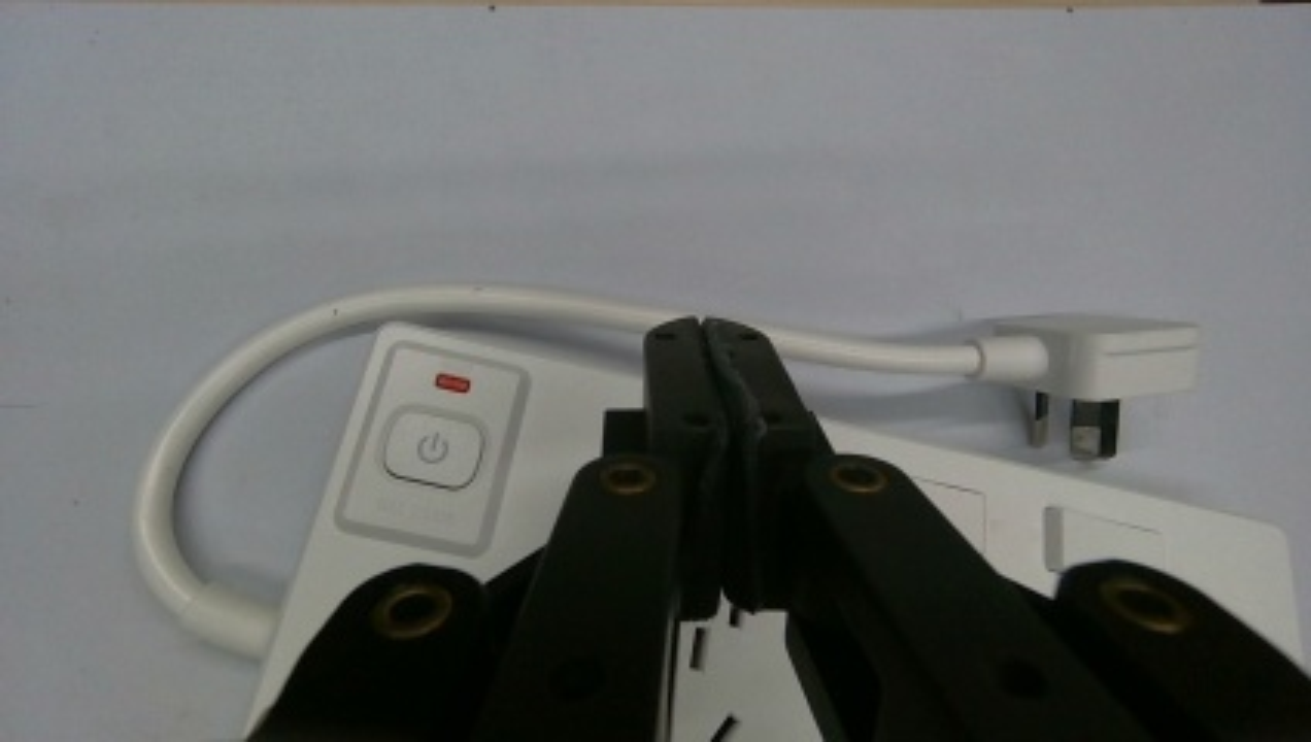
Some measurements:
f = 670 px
### Is the pixel column number of the plug lower than that of the image's centre column?
no

### Looking through the camera, which side of the power button located at (434, 440) does the plug not sit on, left or right?
left

